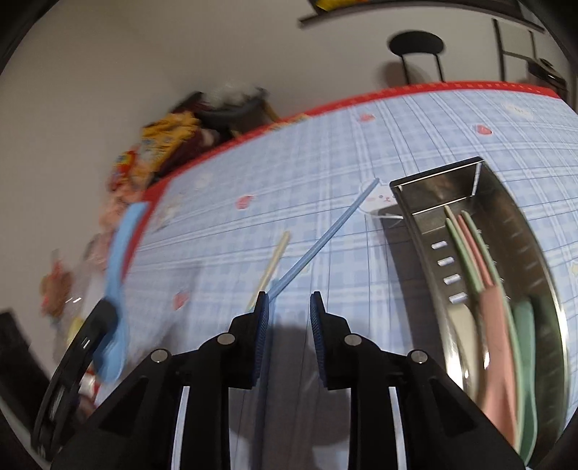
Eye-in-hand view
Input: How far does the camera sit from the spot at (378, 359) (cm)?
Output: Somewhere near 6.9 centimetres.
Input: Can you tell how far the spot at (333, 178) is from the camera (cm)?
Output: 25.1 centimetres from the camera.
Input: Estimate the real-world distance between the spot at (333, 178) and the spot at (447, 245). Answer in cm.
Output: They're about 14.9 centimetres apart.
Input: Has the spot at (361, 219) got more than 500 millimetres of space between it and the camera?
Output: nope
